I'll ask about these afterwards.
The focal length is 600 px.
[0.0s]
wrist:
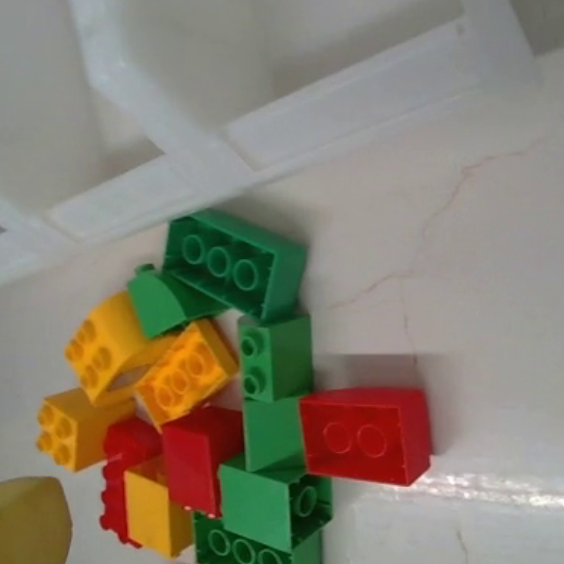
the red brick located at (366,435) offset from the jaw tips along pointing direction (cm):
10.9
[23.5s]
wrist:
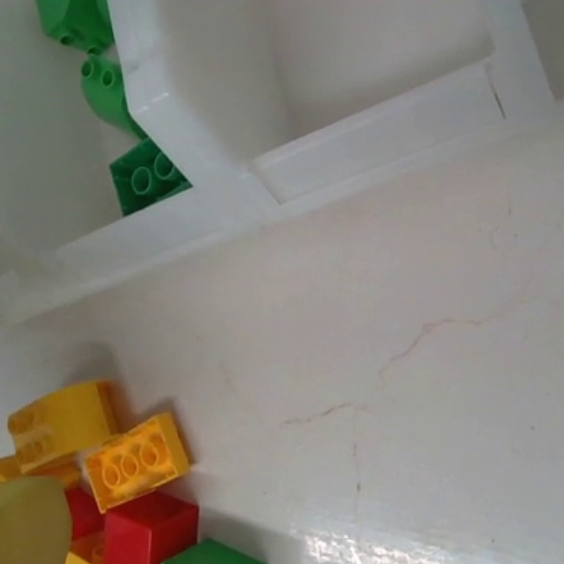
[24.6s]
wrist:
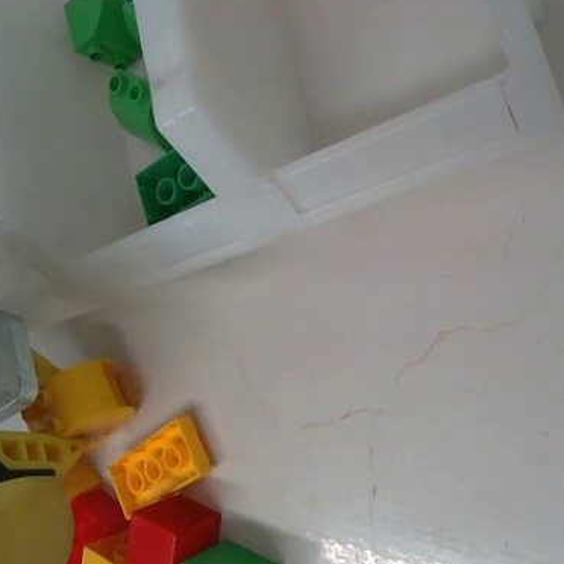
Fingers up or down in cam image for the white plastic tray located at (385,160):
up
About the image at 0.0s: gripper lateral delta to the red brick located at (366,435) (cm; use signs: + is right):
+0.3
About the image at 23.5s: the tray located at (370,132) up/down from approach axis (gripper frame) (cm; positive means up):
+3.0
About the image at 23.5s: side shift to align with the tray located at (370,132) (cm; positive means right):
+0.4
